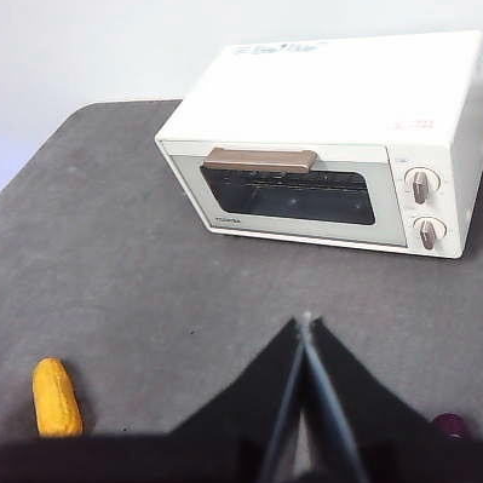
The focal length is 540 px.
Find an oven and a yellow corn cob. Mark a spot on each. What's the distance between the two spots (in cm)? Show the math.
Oven: pixel (323, 107), depth ≈ 61.7 cm
Yellow corn cob: pixel (57, 397), depth ≈ 64.6 cm
Offset in the image plane ≈ 46.0 cm
Depth offset = 64.6 - 61.7 = 2.9 cm
Distance = √(offset in the image plane² + depth offset²) = √(46.0² + 2.9²) = 46.1 cm
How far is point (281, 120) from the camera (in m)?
0.62
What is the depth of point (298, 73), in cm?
68.5
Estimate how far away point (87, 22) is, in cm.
104.0
